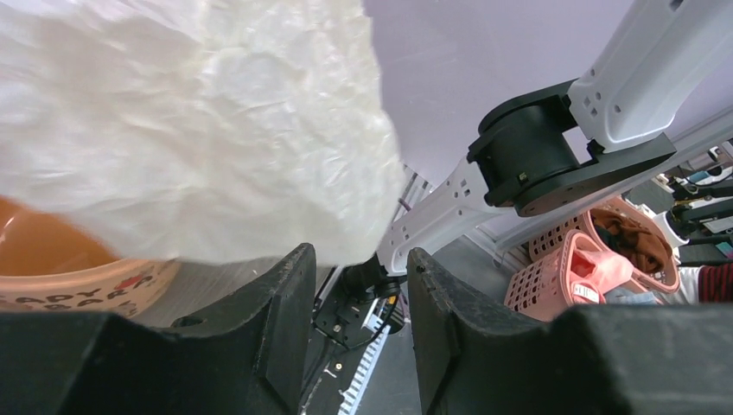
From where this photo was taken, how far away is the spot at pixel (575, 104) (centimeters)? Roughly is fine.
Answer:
29
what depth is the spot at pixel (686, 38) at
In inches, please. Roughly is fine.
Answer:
8
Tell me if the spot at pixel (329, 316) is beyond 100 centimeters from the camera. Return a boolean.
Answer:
False
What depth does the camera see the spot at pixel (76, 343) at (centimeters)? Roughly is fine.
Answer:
3
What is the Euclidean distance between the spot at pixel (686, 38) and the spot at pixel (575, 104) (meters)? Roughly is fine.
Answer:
0.09
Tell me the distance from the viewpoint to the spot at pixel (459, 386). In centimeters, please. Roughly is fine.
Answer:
7
